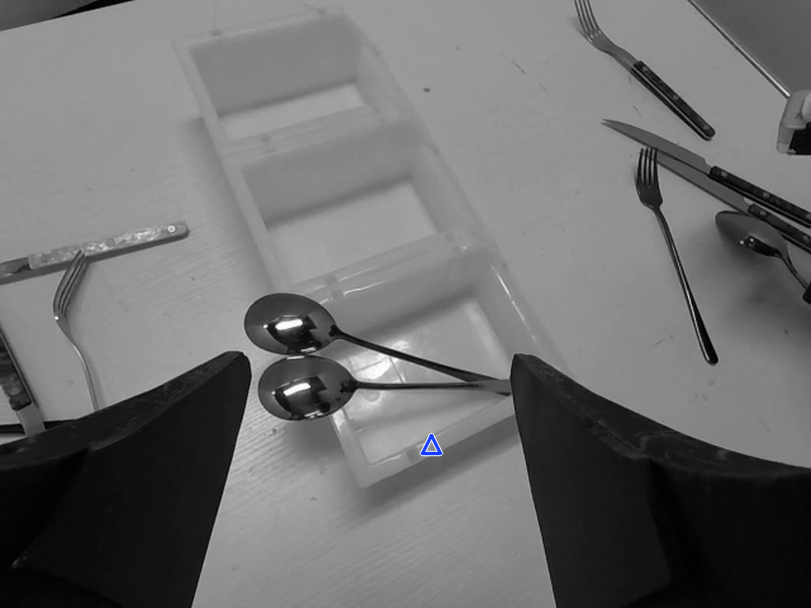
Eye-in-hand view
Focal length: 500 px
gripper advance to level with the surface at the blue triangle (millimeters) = 42
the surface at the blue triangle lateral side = right
